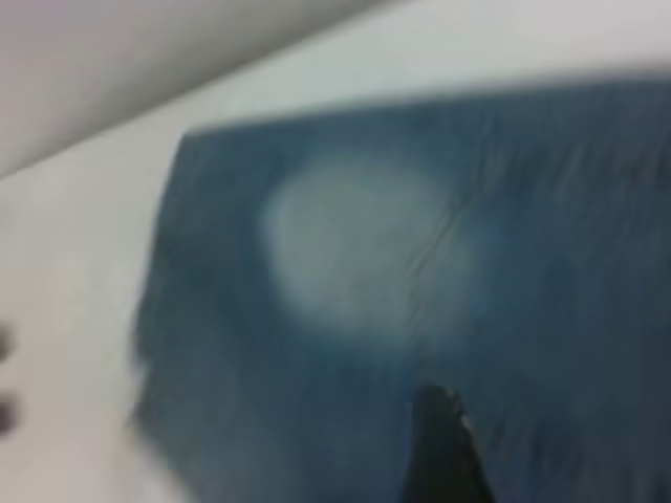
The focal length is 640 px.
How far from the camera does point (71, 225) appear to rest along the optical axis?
63.2cm

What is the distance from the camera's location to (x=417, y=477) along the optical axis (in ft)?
0.30

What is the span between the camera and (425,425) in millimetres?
109
